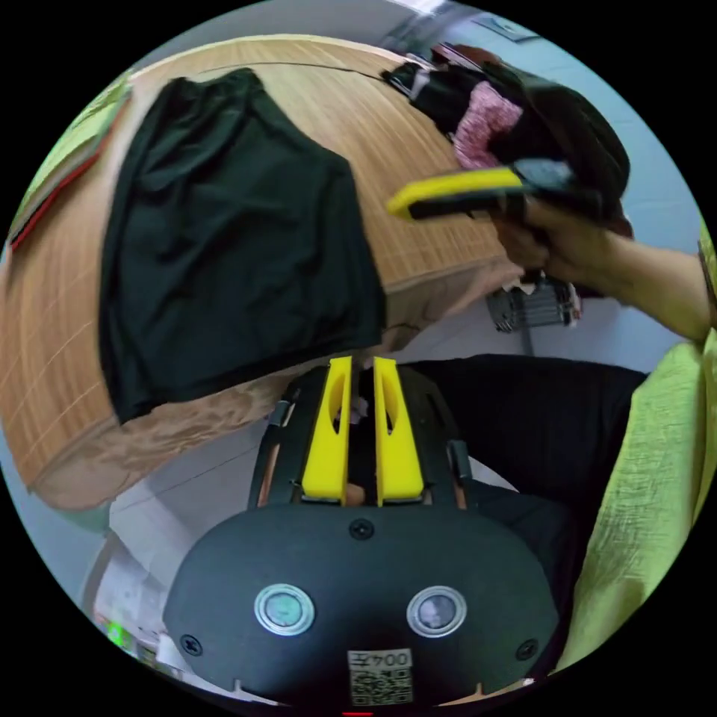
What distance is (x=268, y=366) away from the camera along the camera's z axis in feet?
0.924
